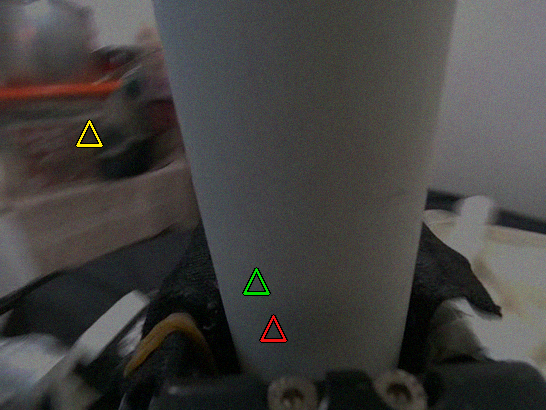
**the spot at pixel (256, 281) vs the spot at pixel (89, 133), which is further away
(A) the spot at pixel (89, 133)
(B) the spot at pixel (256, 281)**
A

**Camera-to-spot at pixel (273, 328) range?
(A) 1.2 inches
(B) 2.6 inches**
B

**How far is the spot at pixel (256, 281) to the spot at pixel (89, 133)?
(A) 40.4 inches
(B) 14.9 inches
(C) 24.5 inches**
A

